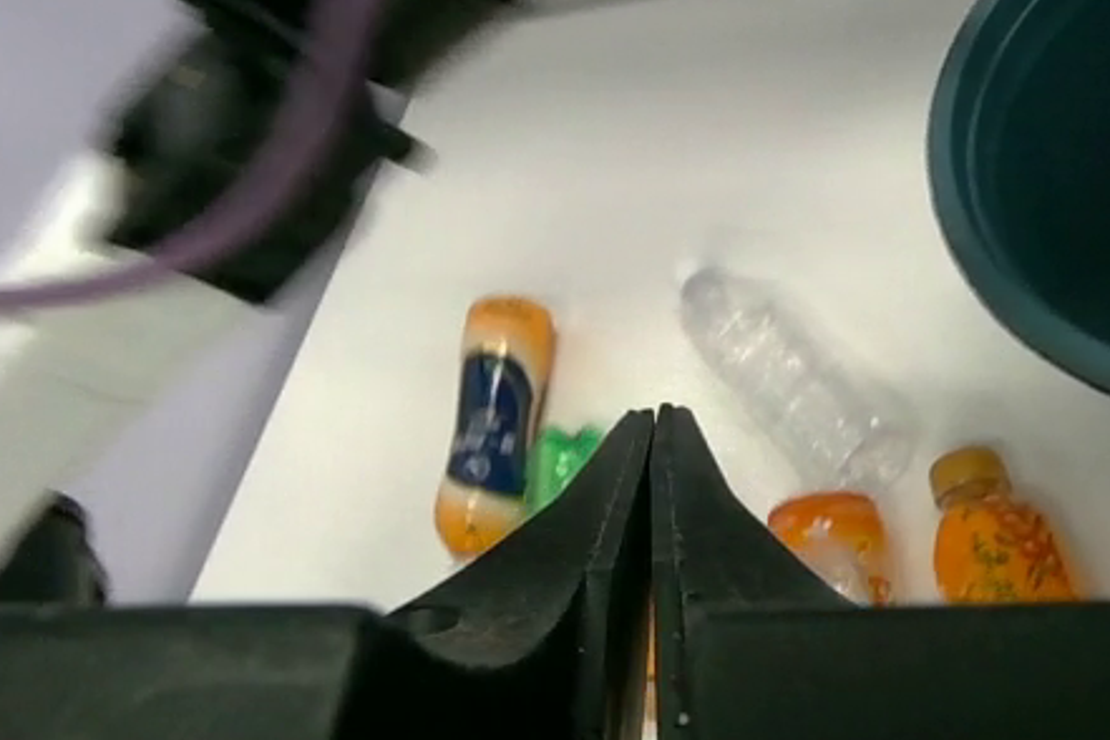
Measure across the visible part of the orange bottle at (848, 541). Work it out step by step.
Actual size ≈ 6.1 cm
Opposite edges: (801, 498), (890, 580)
Size in pixels = sqrt((890 - 801)^2 + (580 - 498)^2) = 121 px
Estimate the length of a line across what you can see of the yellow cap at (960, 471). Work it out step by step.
Actual size ≈ 3.9 cm
Opposite edges: (929, 476), (1006, 466)
Size in pixels = sqrt((1006 - 929)^2 + (476 - 466)^2) = 78 px
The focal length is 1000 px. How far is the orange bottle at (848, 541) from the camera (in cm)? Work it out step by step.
Distance = focal length * actual size / size in pixels = 1000 * 6.1 / 121 = 50.4 cm
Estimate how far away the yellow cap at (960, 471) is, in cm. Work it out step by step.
Distance = focal length * actual size / size in pixels = 1000 * 3.9 / 78 = 50.0 cm
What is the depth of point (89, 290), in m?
0.291
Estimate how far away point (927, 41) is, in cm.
70.5
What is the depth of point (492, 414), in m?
0.684
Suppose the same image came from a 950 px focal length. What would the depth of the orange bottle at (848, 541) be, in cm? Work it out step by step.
Distance = focal length * actual size / size in pixels = 950 * 6.1 / 121 = 47.9 cm
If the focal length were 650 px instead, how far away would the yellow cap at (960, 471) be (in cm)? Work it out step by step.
Distance = focal length * actual size / size in pixels = 650 * 3.9 / 78 = 32.5 cm
